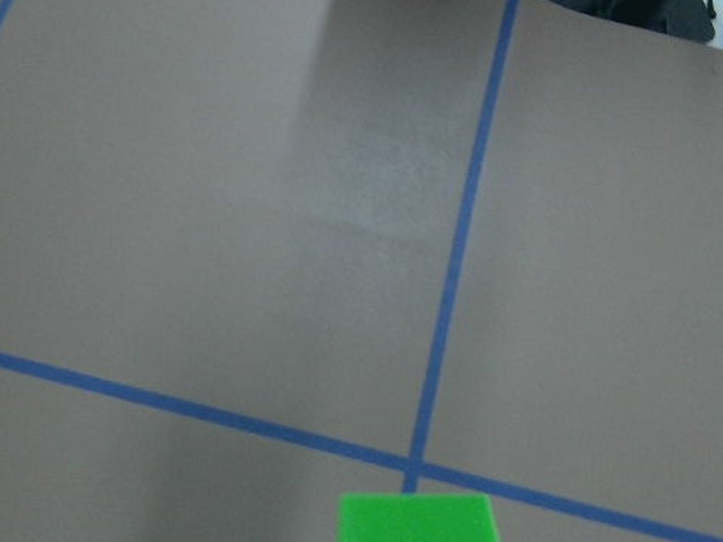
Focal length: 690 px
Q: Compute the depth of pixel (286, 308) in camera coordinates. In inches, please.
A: 19.6 inches
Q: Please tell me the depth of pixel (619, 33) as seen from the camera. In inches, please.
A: 23.5 inches
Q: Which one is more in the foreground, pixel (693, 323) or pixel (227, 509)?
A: pixel (227, 509)
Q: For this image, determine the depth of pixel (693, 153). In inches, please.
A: 22.3 inches
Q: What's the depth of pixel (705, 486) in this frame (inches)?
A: 18.9 inches
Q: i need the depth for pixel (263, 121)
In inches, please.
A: 21.4 inches
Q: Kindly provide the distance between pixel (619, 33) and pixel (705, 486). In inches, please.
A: 14.7 inches
